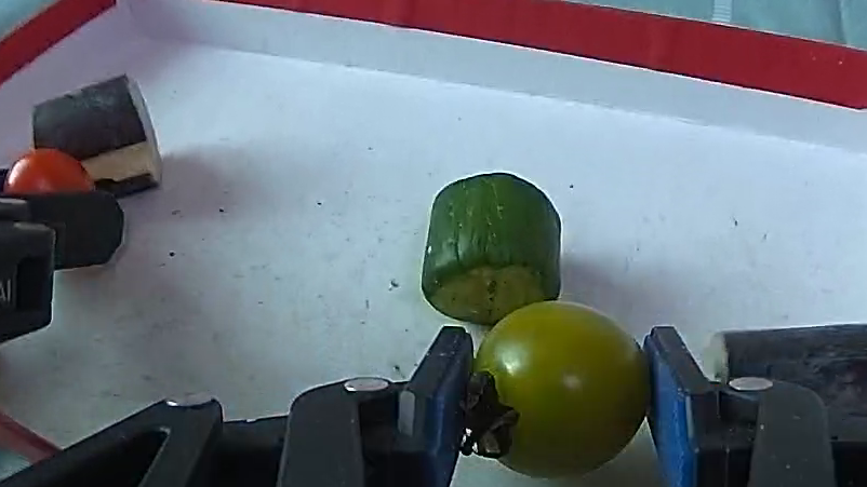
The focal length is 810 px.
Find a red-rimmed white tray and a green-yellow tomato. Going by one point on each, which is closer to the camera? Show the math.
Red-rimmed white tray: at (730, 177), depth ≈ 24.4 cm
Green-yellow tomato: at (574, 377), depth ≈ 12.4 cm
Comparison: 12.4 < 24.4
Closer: green-yellow tomato
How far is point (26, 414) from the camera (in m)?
0.160
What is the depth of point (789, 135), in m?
0.257
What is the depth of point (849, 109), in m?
0.250
